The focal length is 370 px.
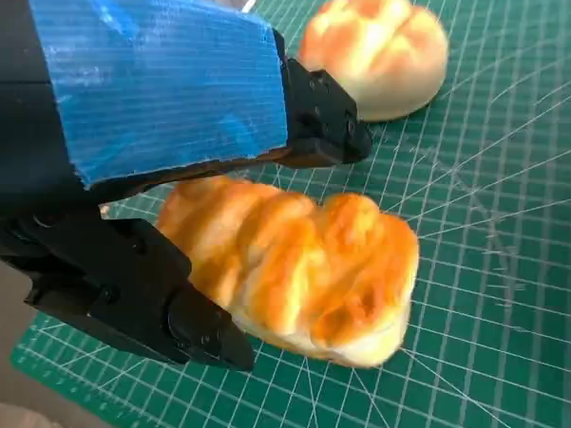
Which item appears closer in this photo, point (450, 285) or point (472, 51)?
point (450, 285)

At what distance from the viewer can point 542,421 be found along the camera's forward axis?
11.6 cm

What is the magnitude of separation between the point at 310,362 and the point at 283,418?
0.022 meters

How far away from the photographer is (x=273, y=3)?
307mm

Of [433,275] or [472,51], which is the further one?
[472,51]

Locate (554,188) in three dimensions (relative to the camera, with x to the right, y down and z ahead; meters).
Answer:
(0.114, -0.011, 0.157)

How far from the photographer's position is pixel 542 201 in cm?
15.5

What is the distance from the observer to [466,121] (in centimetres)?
18.8

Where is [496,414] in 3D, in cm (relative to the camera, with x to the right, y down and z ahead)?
(6.9, 6.6, 12.0)

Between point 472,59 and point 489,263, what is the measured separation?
0.419 ft

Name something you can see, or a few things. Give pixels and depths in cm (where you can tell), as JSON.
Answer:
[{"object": "round bun", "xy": [379, 48], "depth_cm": 17.6}, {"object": "long golden bread", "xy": [298, 272]}]

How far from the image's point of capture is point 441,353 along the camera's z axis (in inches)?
5.27

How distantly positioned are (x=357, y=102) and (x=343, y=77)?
0.047ft

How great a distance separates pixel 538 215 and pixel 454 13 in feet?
0.505

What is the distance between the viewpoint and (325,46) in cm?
18.3

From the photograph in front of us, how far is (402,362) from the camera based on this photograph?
0.137 meters

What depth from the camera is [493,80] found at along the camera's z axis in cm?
19.8
